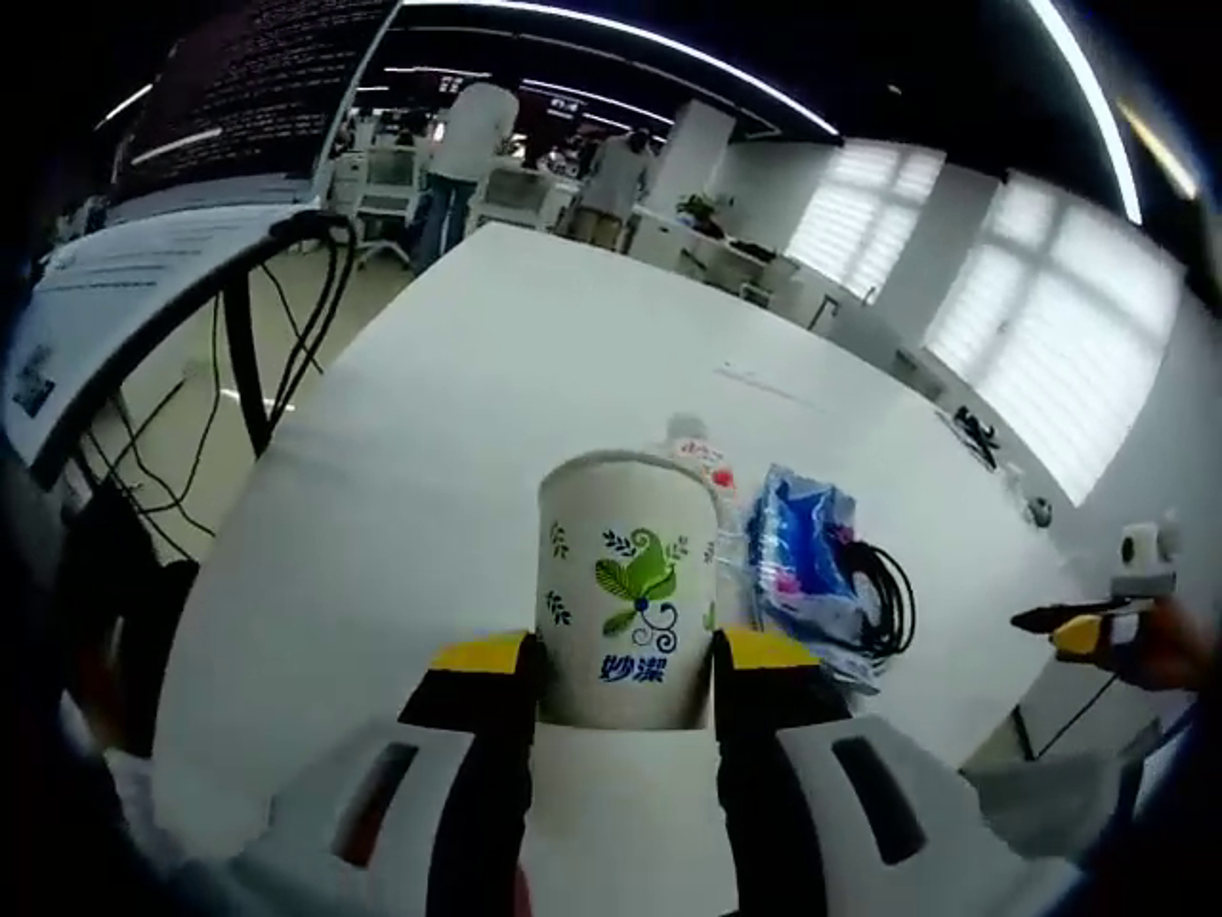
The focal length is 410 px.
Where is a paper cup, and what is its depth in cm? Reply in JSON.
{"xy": [625, 516], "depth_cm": 11.3}
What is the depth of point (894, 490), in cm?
50.8
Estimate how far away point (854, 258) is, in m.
3.209
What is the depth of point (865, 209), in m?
3.046
